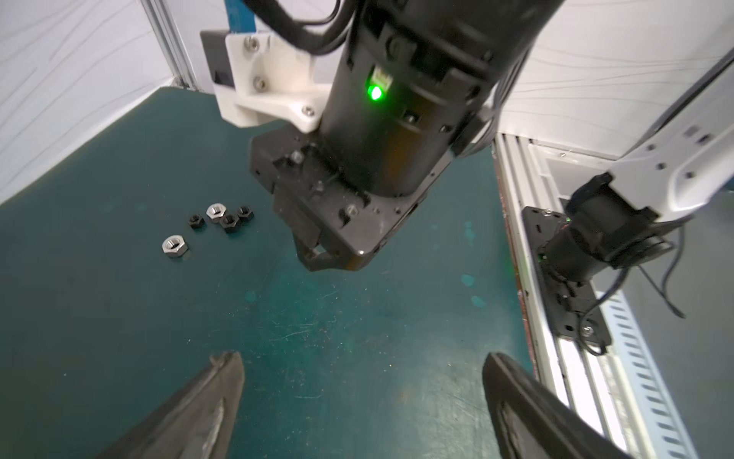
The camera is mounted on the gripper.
Euclidean distance to the paired black nut seen at column 246, row 214 from fingertips: 12.8 inches.
